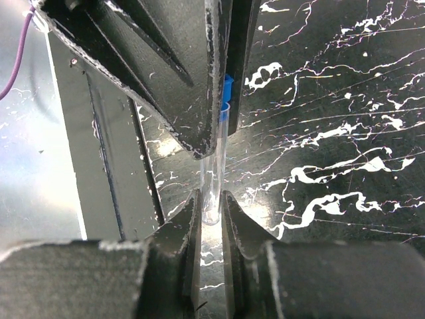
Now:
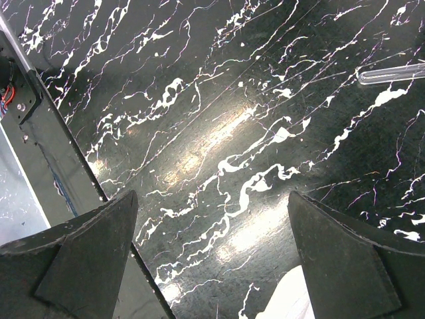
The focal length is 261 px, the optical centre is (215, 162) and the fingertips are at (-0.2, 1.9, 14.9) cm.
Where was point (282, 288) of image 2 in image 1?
out of view
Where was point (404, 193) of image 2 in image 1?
out of view
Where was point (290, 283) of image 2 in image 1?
out of view
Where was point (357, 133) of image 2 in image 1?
out of view
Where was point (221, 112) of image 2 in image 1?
[314, 117]
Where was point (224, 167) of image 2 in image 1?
[298, 174]
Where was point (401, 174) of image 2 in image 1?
out of view
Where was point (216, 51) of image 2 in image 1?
[332, 50]
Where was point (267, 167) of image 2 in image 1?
[347, 191]
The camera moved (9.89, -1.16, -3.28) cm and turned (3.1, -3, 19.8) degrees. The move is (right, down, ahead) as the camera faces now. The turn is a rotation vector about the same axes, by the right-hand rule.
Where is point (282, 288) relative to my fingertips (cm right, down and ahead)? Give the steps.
Match in image 1: out of view, so can't triangulate
Depth ≈ 18.8 cm
Right of the camera = (x − centre x) × depth / focal length = (282 − 215) × 18.8 / 261 = 4.8 cm
Down from the camera = (y − centre y) × depth / focal length = (288 − 162) × 18.8 / 261 = 9.1 cm
Offset = (right, down, depth) − fingertips = (4.8, 9.1, 18.8) − (-0.2, 1.9, 14.9) = (5.0, 7.2, 3.9) cm
Would the fingertips close on that exact spot? no
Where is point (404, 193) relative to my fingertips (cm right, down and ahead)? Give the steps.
Match in image 1: out of view, so can't triangulate
Depth ≈ 24.8 cm
Right of the camera ≈ 18.2 cm
Down from the camera ≈ 3.0 cm
Offset = (right, down, depth) − fingertips = (18.2, 3.0, 24.8) − (-0.2, 1.9, 14.9) = (18.4, 1.1, 9.9) cm
Would the fingertips close on that exact spot? no
